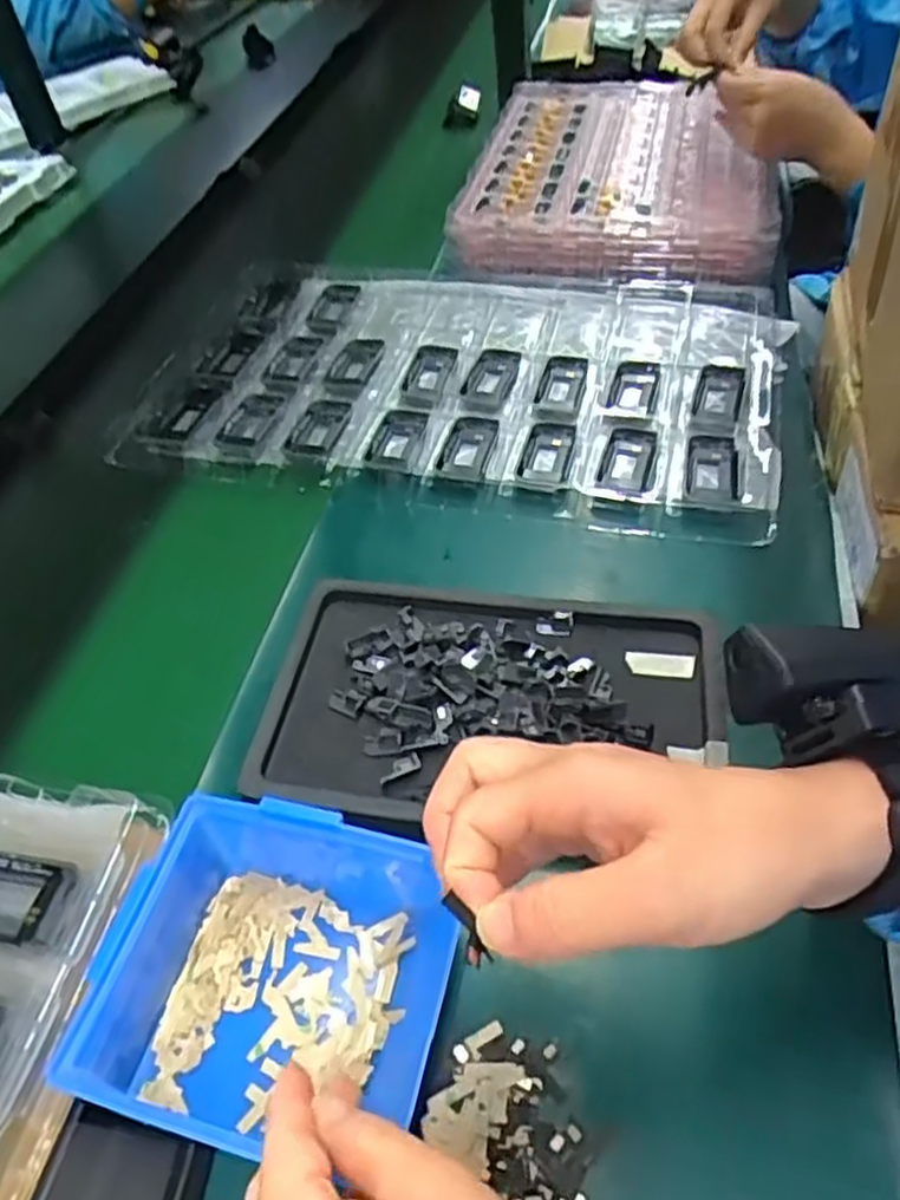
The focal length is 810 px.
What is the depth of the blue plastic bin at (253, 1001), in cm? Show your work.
Edge pixels: (109, 927), (432, 1043)
Actual span ≈ 14.6 cm
Apparent span = sqrt((432 - 109)^2 + (1043 - 927)^2) = 343 px
Depth = focal length * actual span / apparent span = 810 * 14.6 / 343 = 34.5 cm
